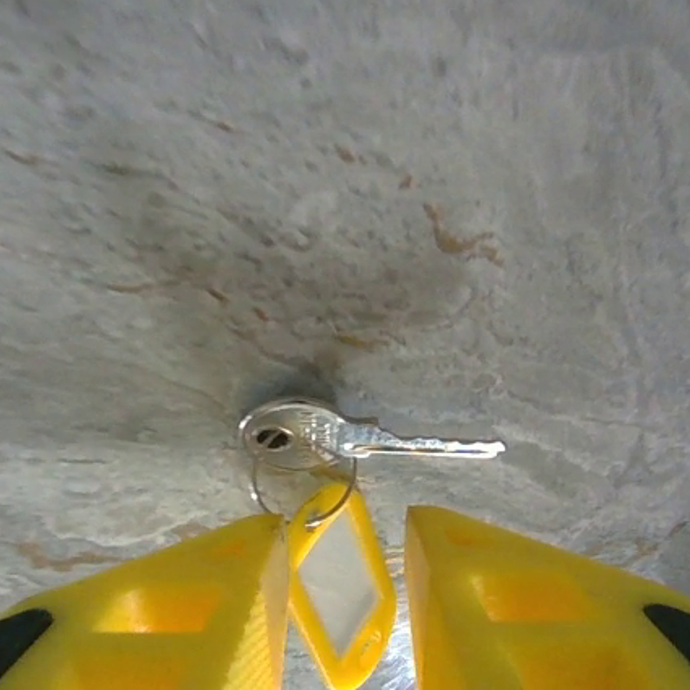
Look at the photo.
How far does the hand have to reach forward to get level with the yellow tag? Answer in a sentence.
Ignoring sideways offset, the yellow tag is ahead of the fingertips along the gripper's pointing direction by 1.2 centimetres.
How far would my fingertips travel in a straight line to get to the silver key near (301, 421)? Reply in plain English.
Distance from the fingertips to the silver key near (301, 421): 2.0 centimetres.
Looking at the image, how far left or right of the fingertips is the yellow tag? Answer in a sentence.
The side offset from the fingertips to the yellow tag works out to 0.1 centimetres to the left.
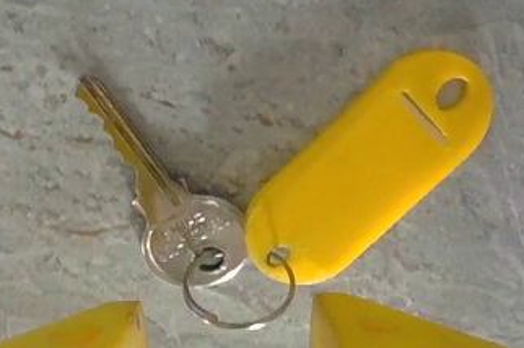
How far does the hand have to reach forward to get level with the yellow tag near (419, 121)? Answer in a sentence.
Ignoring sideways offset, the yellow tag near (419, 121) is ahead of the fingertips along the gripper's pointing direction by 2.1 centimetres.
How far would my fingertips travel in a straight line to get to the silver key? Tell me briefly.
Distance from the fingertips to the silver key: 2.0 centimetres.
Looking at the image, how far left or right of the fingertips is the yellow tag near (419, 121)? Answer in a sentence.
The side offset from the fingertips to the yellow tag near (419, 121) works out to 3.1 centimetres to the right.
